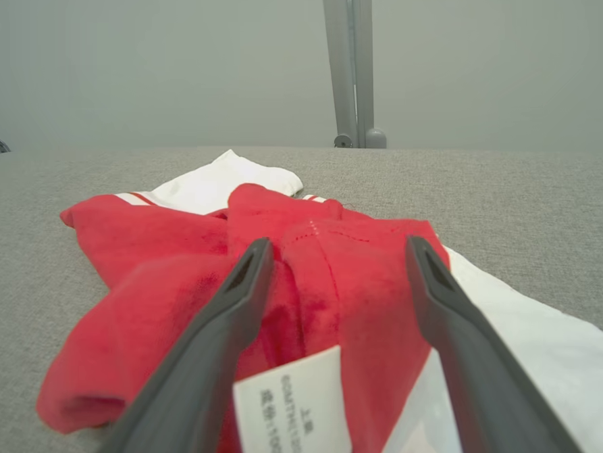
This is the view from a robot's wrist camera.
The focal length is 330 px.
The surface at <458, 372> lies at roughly 67 mm from the camera.
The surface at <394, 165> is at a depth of 300 mm.
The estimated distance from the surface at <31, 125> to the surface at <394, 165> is 988 mm.
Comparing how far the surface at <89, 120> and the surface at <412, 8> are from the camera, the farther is the surface at <89, 120>.
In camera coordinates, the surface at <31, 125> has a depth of 878 mm.
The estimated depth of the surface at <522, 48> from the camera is 460 mm.
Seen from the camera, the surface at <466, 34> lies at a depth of 473 mm.
